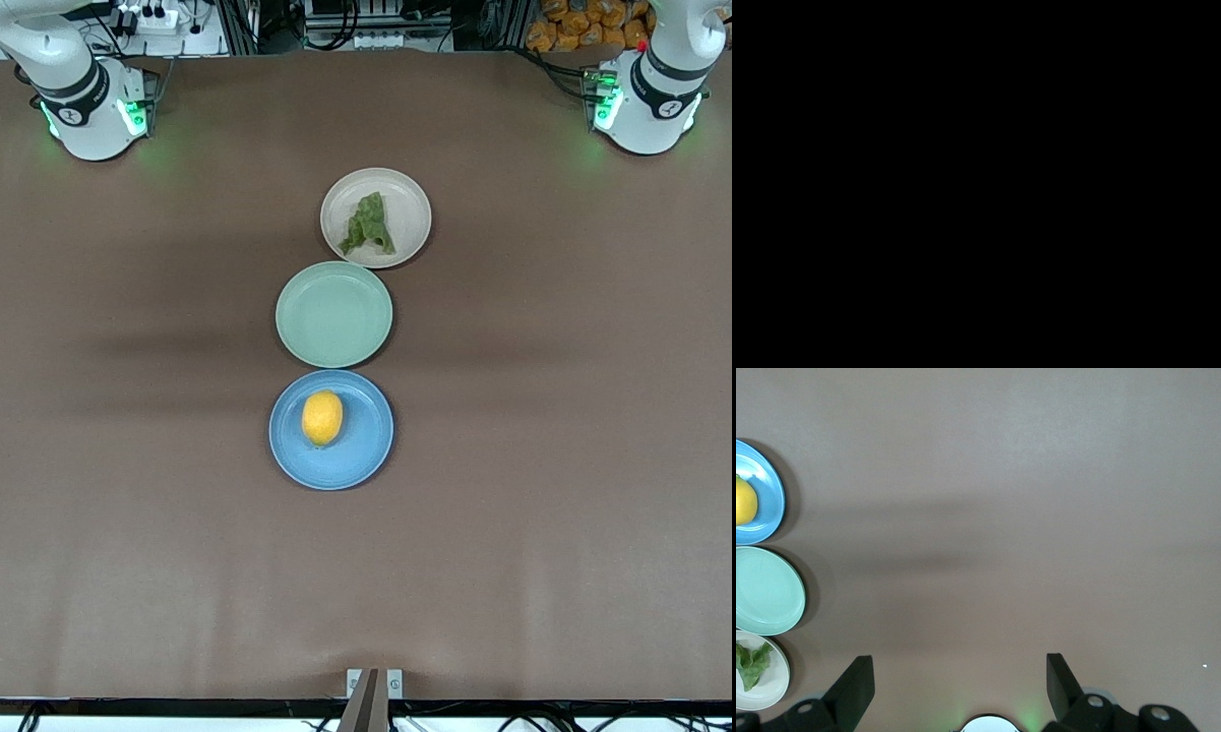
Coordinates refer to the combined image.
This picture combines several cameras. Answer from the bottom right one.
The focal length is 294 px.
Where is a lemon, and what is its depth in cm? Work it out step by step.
Position in the image: (744, 501)
Endpoints: (746, 482), (746, 523)
Size in the image = 523 - 482 = 41 px
True size ≈ 7.4 cm
Depth = focal length × true size / size in the image = 294 × 7.4 / 41 = 53.1 cm
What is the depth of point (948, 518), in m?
0.558
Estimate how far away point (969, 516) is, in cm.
55.6
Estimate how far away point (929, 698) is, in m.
0.686
